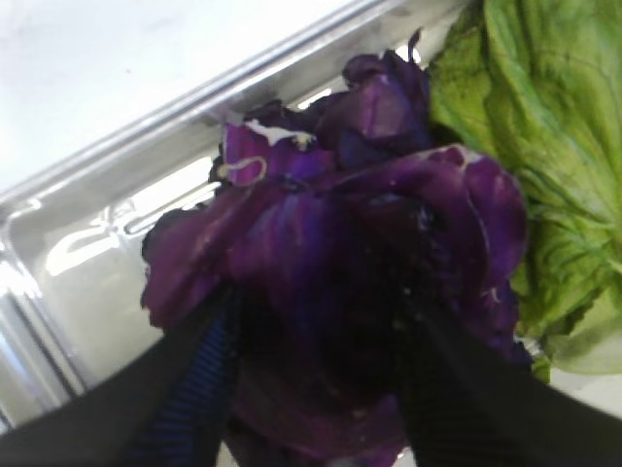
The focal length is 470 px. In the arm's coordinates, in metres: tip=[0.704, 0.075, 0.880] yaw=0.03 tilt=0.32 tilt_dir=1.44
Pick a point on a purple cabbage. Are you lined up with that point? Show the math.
Purple cabbage: at (333, 223)
Where the gripper would land: (316, 321)
Gap right in the image: about 0.003 m
Gap up in the image: about 0.026 m
Image right, in the arm's axes = (cos(yaw), sin(yaw)) = (cos(0.03), sin(0.03)) = (1.000, 0.030)
Image up, in the arm's axes = (-sin(yaw), cos(yaw)) = (-0.030, 1.000)
Move = gap right * image right + gap up * image up = 0.003 * (1.000, 0.030) + 0.026 * (-0.030, 1.000) = (0.002, 0.026) m
New position = tip + move = (0.704, 0.075) + (0.002, 0.026) = (0.706, 0.101) m
Length of the move = sqrt(0.002^2 + 0.026^2) = 0.026 m
Lined up (within 0.02 m)? 0.026 >= 0.02, so no
